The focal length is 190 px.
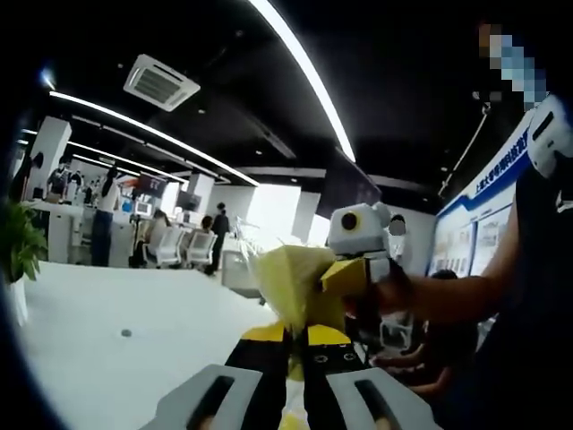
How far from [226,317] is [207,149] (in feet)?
13.368

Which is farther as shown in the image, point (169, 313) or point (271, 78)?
point (271, 78)

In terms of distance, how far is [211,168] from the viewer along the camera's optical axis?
4.615 m

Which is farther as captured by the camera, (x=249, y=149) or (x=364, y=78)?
(x=249, y=149)

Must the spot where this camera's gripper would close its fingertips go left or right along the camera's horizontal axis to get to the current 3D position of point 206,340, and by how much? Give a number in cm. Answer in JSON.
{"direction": "left", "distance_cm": 27.0}

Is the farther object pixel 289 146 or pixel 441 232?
pixel 289 146

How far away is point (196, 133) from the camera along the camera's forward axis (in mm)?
2953

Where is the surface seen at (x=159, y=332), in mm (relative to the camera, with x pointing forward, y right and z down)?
(389, -401, 301)

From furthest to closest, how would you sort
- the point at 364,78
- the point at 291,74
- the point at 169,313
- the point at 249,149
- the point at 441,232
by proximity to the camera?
the point at 249,149
the point at 441,232
the point at 291,74
the point at 364,78
the point at 169,313

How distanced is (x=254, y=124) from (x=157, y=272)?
2.360 metres

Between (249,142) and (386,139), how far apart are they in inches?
91.21

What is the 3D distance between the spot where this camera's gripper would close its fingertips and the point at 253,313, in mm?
728

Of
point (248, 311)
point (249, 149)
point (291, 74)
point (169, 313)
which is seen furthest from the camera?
point (249, 149)

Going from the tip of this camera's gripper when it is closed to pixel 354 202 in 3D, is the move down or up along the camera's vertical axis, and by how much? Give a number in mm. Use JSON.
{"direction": "up", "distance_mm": 200}

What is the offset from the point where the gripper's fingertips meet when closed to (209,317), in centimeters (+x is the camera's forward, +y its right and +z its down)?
(47.8, -31.8, 27.4)

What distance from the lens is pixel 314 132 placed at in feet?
8.178

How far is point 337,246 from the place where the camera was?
0.839ft

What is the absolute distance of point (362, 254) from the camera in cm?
24.2

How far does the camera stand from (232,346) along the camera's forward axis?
483 millimetres

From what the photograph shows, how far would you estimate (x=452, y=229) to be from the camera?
6.445 feet

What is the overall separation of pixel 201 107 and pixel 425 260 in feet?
14.326

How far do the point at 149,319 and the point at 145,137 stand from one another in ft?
16.154

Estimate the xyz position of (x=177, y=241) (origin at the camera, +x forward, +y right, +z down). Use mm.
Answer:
(2219, -1607, 148)

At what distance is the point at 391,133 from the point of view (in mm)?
1920

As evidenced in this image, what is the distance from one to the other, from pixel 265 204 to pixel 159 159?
3.673 metres

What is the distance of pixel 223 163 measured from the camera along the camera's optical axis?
3.981 metres

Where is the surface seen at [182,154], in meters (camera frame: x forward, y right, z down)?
(4.057, -3.000, -2.005)
